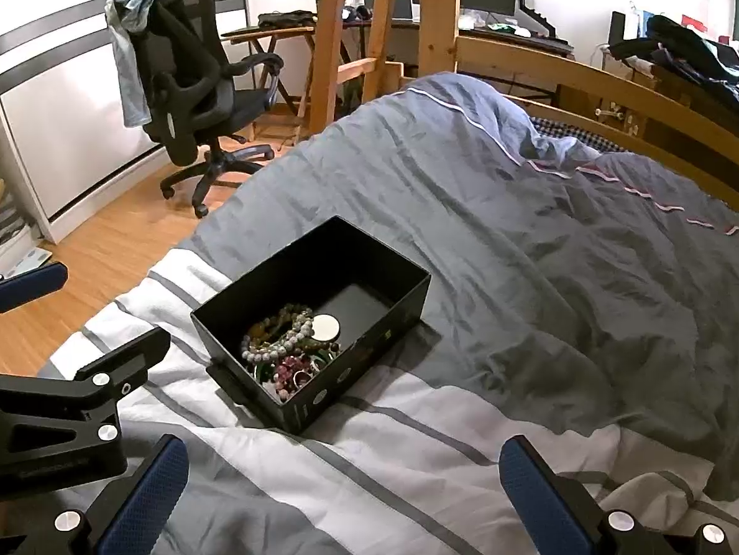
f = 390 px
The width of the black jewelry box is 13.2 centimeters.
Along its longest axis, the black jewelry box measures 19.4 centimeters.
